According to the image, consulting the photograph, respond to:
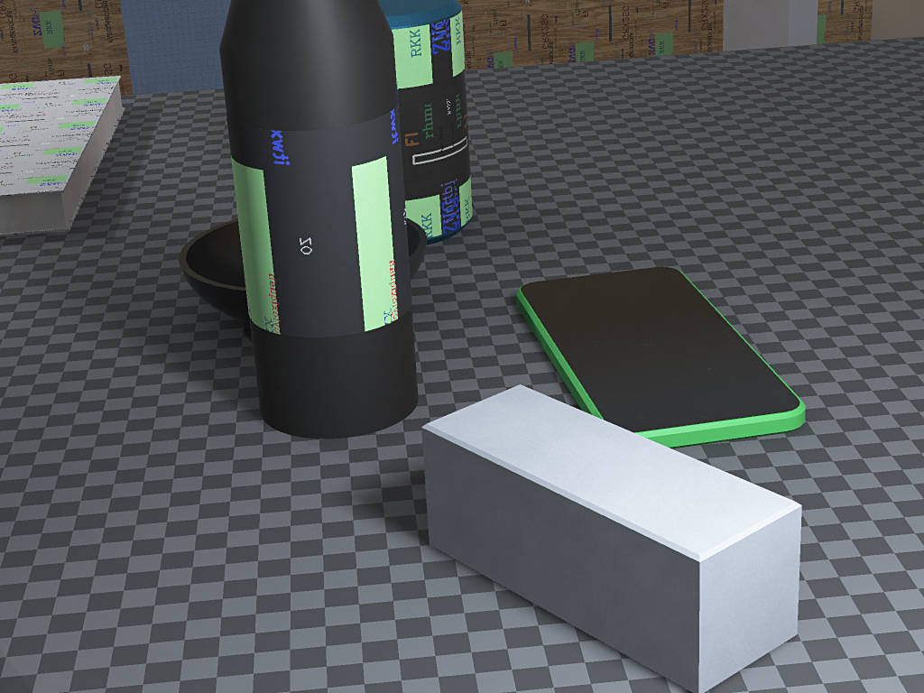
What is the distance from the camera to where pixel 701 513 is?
0.434 meters

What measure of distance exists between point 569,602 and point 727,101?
57.2 centimetres

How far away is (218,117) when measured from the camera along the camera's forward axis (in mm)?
1000

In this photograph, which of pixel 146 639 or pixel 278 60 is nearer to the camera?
pixel 146 639

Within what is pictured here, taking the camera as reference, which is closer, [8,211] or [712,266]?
[712,266]

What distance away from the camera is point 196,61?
132.29 inches

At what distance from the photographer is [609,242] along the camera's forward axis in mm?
759

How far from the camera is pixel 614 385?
595 mm

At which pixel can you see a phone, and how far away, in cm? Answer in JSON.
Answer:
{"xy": [657, 358], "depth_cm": 61.5}

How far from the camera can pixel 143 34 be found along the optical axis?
3328mm

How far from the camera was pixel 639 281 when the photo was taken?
0.689m

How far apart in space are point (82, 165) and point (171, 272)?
0.153 m

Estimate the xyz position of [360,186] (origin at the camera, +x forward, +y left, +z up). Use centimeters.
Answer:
(55.2, 3.5, 5.5)

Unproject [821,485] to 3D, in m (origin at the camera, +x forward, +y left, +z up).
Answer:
(0.535, -0.119, -0.046)

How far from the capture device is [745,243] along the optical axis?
0.749 metres

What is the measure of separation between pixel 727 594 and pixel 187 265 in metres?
0.326

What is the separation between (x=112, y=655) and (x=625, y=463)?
157mm

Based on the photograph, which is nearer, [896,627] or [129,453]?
[896,627]
